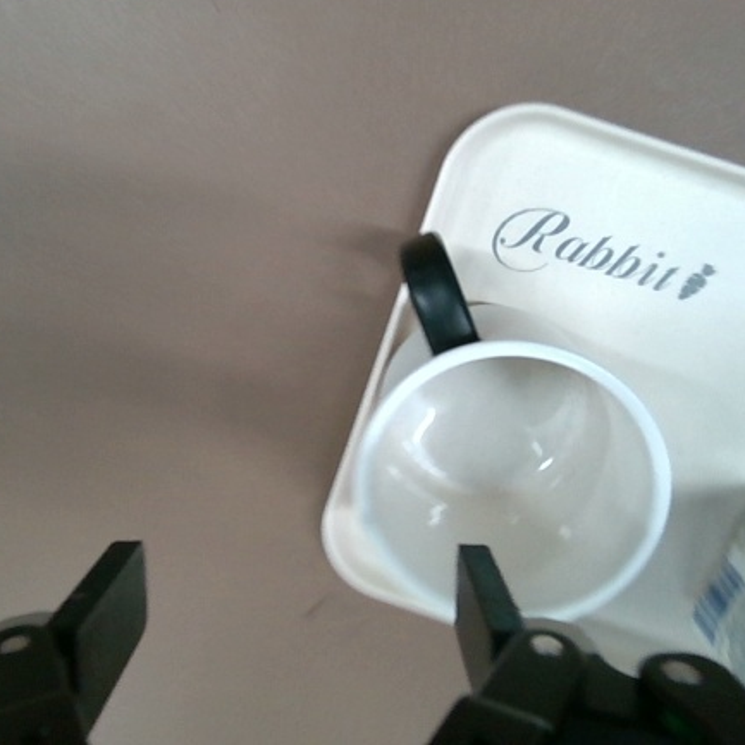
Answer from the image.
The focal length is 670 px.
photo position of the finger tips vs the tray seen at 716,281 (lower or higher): lower
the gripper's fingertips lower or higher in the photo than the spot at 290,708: higher
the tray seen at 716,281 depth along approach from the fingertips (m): 0.10
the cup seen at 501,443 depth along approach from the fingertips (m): 0.12
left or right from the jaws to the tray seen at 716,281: right
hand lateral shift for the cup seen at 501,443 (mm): right by 78
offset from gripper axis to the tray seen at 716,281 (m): right by 0.16 / up by 0.08
